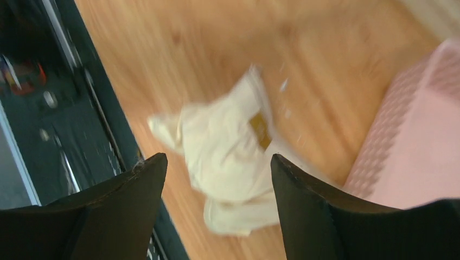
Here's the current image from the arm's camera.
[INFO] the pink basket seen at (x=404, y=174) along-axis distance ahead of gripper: 77 millimetres
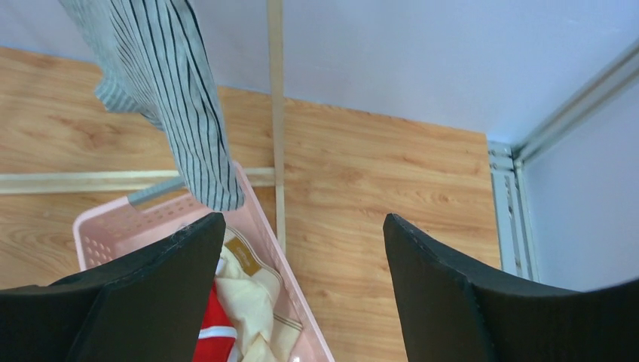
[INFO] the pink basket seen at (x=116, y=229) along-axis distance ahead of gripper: 142 millimetres
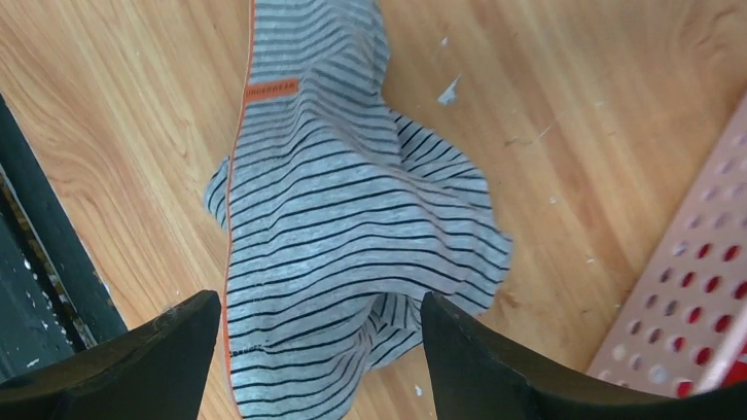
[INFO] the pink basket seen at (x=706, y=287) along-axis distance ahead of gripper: 25 millimetres
